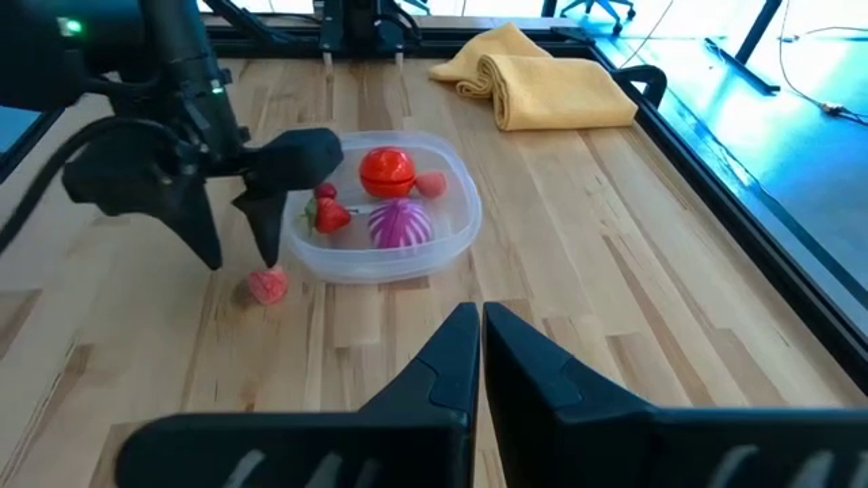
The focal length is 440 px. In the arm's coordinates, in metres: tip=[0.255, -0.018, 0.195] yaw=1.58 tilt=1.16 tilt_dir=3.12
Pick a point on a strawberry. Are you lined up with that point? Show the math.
Strawberry: at (327, 214)
Where the gripper would land, going straight down: below the image
Offset right in the image ≈ -0.100 m
Offset up in the image ≈ 0.226 m
Image right, in the arm's axes = (cos(yaw), sin(yaw)) = (cos(1.58), sin(1.58)) = (-0.009, 1.000)
Image up, in the arm's axes = (-sin(yaw), cos(yaw)) = (-1.000, -0.009)
Move = offset right × image right + offset up × image up = -0.100 × (-0.009, 1.000) + 0.226 × (-1.000, -0.009) = (-0.225, -0.102) m
Goal = tip + move = (0.255, -0.018) + (-0.225, -0.102) = (0.030, -0.120) m
Length of the move = √((-0.225)² + (-0.102)²) = 0.247 m
Lined up (within 0.02 m)? 0.247 ≥ 0.02, so no
